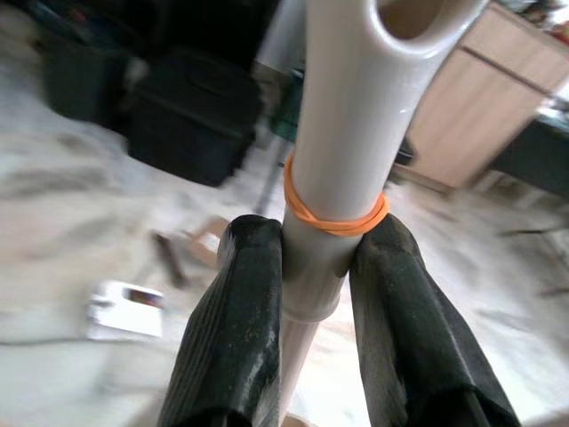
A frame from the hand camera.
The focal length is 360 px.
(1) How far away does point (141, 199) sit from the point where this was shot?
a: 642 millimeters
b: 998 millimeters
Solution: b
(2) From where this photo was taken, how far away is point (109, 47)?
a: 484 millimeters
b: 1966 millimeters
c: 976 millimeters
d: 240 millimeters
Solution: c
(3) Tell me how far into the scene point (404, 125) sits, measured from the camera.
a: 66 millimeters
b: 30 millimeters
Solution: a
(4) Ranking point (70, 157) and point (74, 260) by distance from the camera, which comes out farther?
a: point (74, 260)
b: point (70, 157)
Solution: b
(5) Is point (185, 302) in excess of 2000 millimeters from the lens?
a: No
b: Yes
Solution: a
(6) Can you measure point (61, 165) to point (404, 125)?
a: 1089 millimeters
b: 586 millimeters
c: 2026 millimeters
Solution: a
(7) Find the distance between point (61, 165) and the camera.
a: 955 millimeters
b: 548 millimeters
c: 315 millimeters
d: 1662 millimeters
Solution: a
